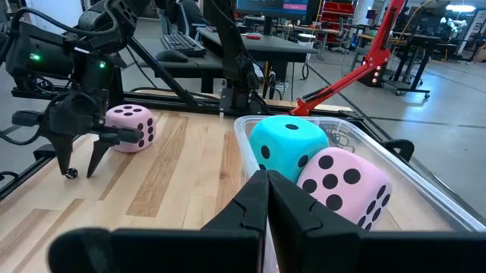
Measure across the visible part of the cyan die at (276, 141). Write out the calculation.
True span ≈ 8.1 cm
Opposite edges: (252, 131), (312, 156)
Apparent span = √((312 − 252)² + (156 − 131)²) = 65 px
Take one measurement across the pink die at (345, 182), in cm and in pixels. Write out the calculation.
True span ≈ 9.5 cm
Opposite edges: (310, 161), (385, 207)
Apparent span = √((385 − 310)² + (207 − 161)²) = 88 px
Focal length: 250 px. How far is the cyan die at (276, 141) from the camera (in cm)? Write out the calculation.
Depth = focal length × true span / apparent span = 250 × 8.1 / 65 = 31.2 cm
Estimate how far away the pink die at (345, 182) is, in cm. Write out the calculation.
Depth = focal length × true span / apparent span = 250 × 9.5 / 88 = 27.0 cm
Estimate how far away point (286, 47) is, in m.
1.156
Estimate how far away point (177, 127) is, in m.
0.636
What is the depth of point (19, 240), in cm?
31.5
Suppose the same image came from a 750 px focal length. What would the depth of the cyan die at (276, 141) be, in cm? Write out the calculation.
Depth = focal length × true span / apparent span = 750 × 8.1 / 65 = 93.5 cm
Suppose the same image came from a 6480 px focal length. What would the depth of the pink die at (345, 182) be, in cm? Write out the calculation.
Depth = focal length × true span / apparent span = 6480 × 9.5 / 88 = 699.5 cm
